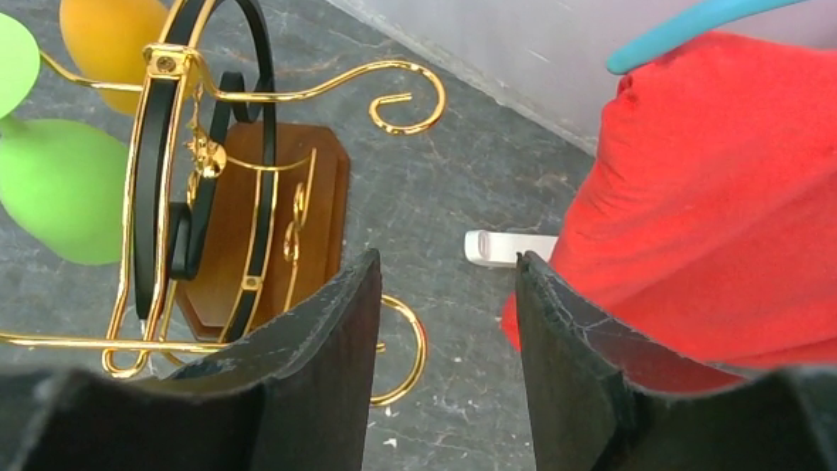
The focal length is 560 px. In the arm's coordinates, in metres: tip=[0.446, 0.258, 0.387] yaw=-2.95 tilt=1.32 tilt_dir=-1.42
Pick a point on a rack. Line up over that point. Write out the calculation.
Rack: pixel (213, 148)
Going straight down, the gripper lands at: (389, 399)
Offset right in the picture ≈ -0.117 m
Offset up in the picture ≈ 0.118 m
Picture right, in the arm's axes = (cos(yaw), sin(yaw)) = (cos(-2.95), sin(-2.95)) = (-0.982, -0.190)
Picture up, in the arm's axes = (-sin(yaw), cos(yaw)) = (0.190, -0.982)
Move = offset right × picture right + offset up × picture up = -0.117 × (-0.982, -0.190) + 0.118 × (0.190, -0.982) = (0.137, -0.094) m
Target = tip + move = (0.446, 0.258) + (0.137, -0.094) = (0.583, 0.164) m
Length of the move = √(0.137² + (-0.094)²) = 0.166 m
Already lined up (within 0.02 m)? 0.166 ≥ 0.02, so no
